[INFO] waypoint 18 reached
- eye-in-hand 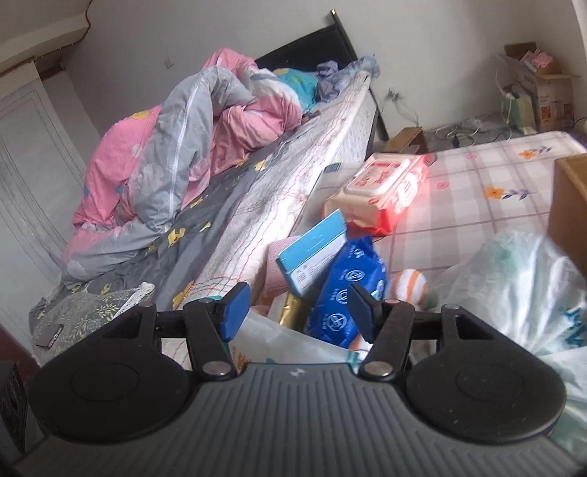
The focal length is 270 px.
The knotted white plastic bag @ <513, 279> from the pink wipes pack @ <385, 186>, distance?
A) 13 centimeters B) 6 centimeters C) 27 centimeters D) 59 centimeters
C

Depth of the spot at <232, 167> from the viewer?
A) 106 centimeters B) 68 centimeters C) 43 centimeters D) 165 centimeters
A

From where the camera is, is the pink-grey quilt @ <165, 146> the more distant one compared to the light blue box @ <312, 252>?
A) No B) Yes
B

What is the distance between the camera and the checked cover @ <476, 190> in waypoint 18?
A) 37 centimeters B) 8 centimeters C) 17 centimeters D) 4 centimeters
A

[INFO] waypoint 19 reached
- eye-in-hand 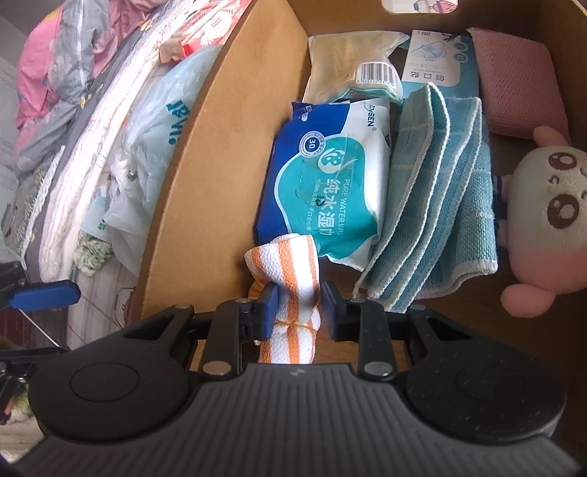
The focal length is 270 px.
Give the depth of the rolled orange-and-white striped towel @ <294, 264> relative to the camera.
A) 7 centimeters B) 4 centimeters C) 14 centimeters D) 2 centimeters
C

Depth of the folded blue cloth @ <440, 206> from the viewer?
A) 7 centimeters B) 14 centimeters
B

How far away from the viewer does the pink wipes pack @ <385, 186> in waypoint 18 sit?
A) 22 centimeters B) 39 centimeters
B

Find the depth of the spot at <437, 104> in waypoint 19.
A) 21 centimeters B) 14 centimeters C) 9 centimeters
B

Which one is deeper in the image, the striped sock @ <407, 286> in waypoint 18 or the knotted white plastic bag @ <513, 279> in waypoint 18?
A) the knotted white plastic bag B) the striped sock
B

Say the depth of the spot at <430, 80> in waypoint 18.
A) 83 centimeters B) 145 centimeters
B

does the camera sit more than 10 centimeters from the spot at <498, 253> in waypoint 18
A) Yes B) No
A

